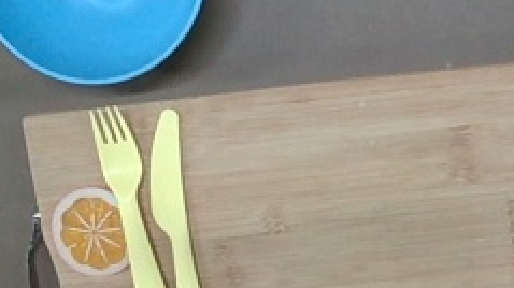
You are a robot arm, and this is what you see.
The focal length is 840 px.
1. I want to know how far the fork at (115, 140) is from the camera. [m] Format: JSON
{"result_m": 0.52}
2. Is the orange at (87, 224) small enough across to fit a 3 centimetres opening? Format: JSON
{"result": false}
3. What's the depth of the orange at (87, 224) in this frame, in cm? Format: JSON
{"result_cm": 53}
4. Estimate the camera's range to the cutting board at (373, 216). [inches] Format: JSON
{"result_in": 21}
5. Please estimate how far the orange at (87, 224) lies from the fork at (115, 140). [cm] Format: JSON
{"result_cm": 6}
